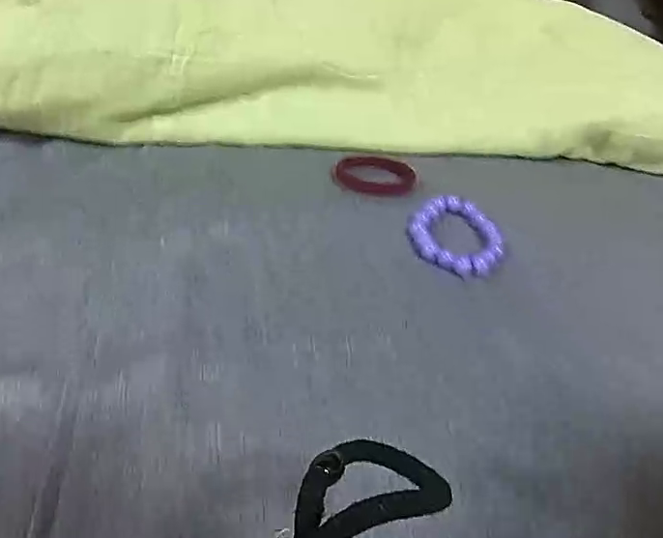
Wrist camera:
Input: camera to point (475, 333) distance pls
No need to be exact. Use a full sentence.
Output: Seen from the camera, point (475, 333) lies at a depth of 10in.
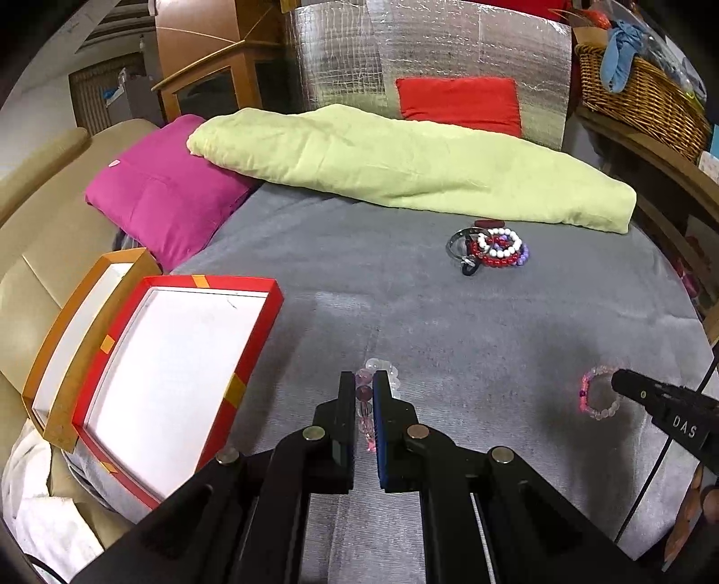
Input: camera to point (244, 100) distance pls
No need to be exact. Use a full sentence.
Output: Seen from the camera, point (244, 100) lies at a depth of 26in.
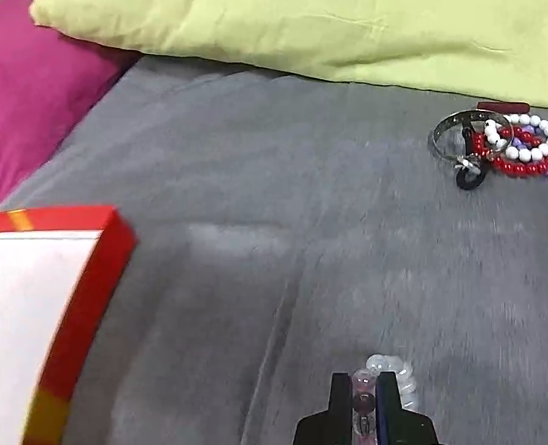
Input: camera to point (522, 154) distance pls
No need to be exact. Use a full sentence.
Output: Seen from the camera, point (522, 154) lies at a depth of 9in.
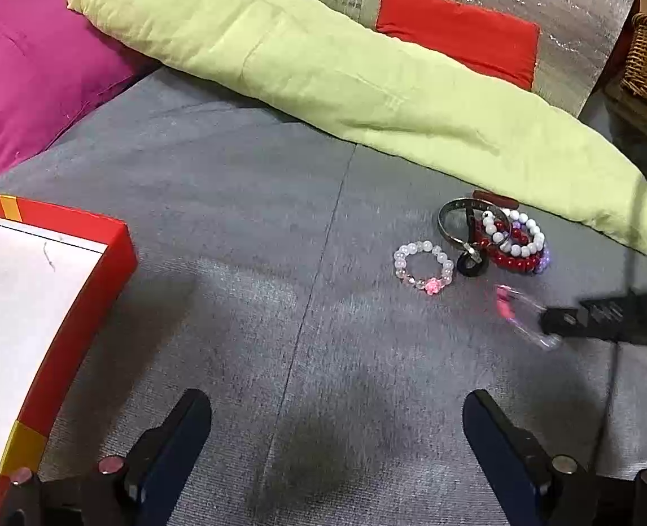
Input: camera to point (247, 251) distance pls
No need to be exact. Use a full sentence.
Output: Seen from the camera, point (247, 251) lies at a depth of 8in.
